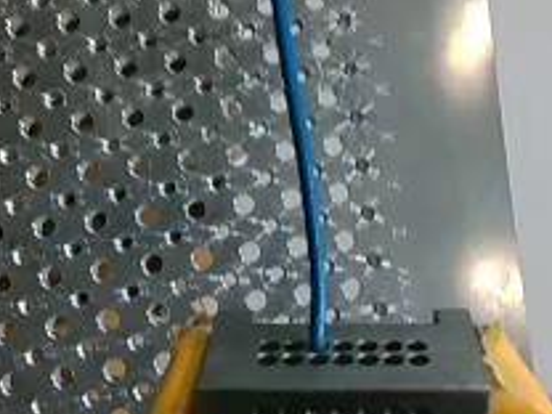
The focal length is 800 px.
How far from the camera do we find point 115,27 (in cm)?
33.2

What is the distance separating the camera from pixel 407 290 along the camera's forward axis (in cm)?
32.9

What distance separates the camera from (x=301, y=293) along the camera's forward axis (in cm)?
32.8

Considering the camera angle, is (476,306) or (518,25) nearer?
(476,306)

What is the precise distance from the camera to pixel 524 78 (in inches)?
13.86

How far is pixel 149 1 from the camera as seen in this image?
0.33 metres

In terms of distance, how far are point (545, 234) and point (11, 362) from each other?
0.23m

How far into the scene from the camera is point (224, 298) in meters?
0.33

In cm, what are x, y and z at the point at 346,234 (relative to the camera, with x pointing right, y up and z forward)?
(2.9, -1.2, 33.0)

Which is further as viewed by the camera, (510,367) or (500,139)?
(500,139)

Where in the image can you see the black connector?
(346, 375)

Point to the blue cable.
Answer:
(301, 128)

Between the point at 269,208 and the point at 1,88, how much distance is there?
0.382 ft

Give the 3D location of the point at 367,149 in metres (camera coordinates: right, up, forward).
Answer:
(0.038, 0.024, 0.332)

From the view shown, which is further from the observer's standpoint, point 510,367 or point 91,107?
point 91,107

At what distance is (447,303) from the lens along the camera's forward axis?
329mm

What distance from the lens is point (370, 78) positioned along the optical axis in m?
0.33

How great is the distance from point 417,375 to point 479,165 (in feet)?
0.78

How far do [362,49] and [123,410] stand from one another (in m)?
0.18
